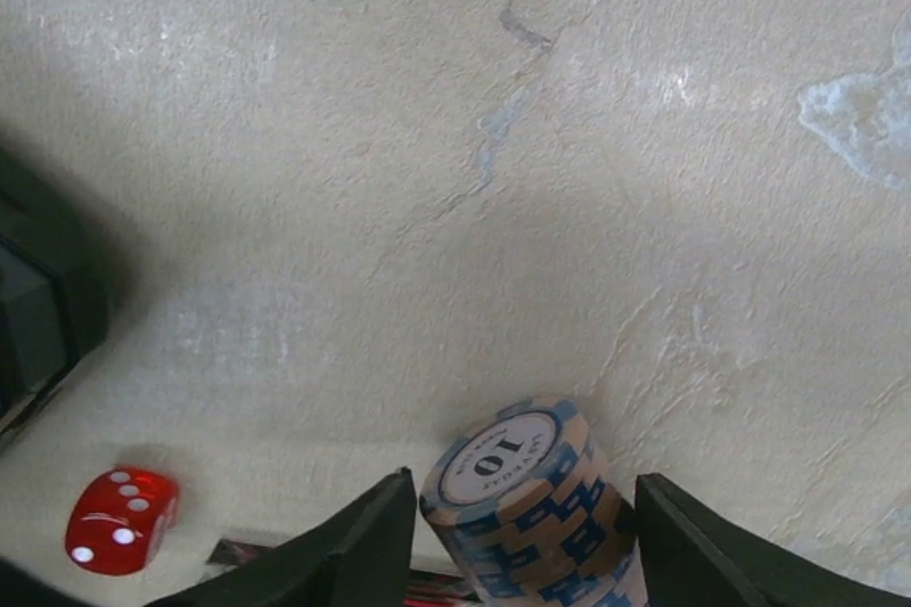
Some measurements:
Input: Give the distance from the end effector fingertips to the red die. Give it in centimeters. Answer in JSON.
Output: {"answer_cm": 9.1}
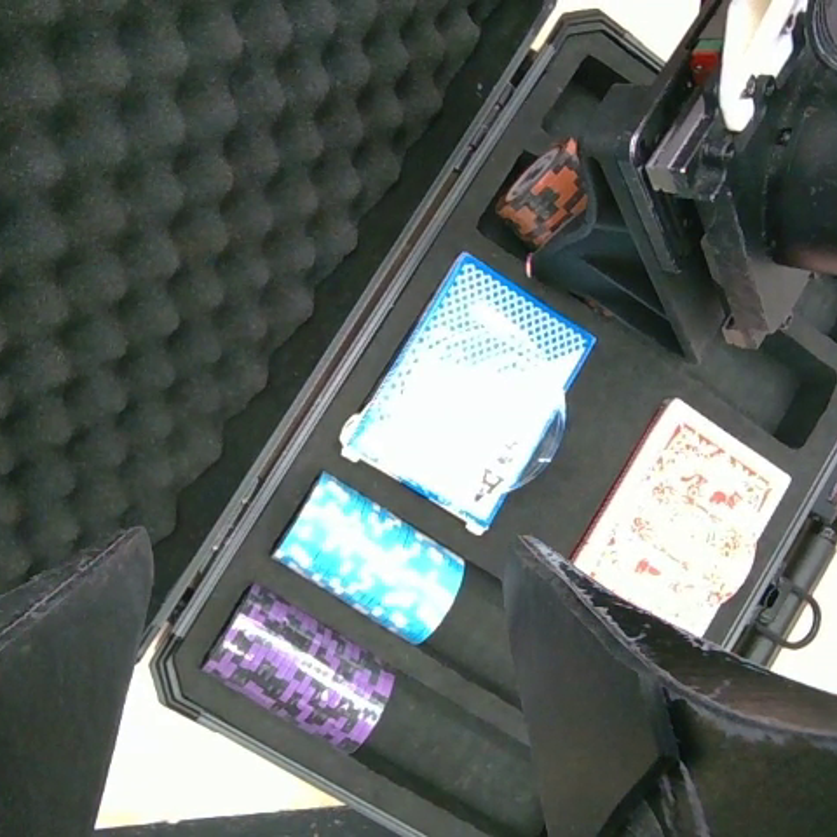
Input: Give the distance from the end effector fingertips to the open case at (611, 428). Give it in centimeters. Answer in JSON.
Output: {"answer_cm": 19.7}
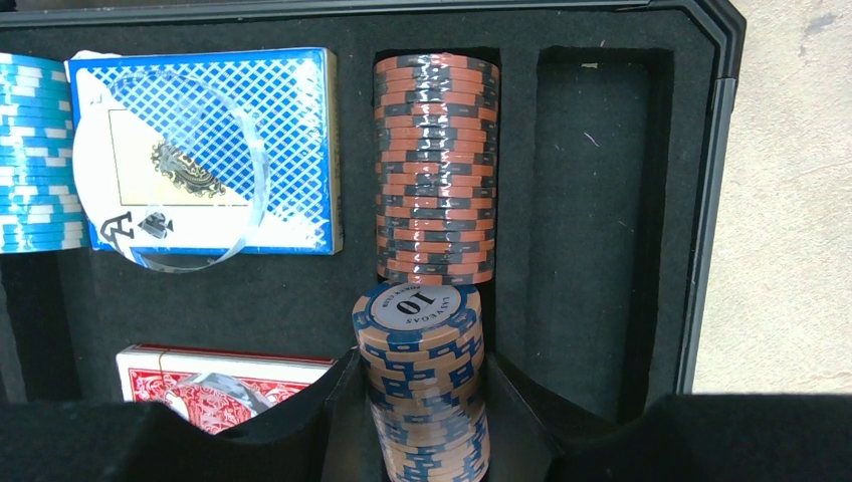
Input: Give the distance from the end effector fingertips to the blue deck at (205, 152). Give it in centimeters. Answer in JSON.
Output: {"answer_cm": 9.8}
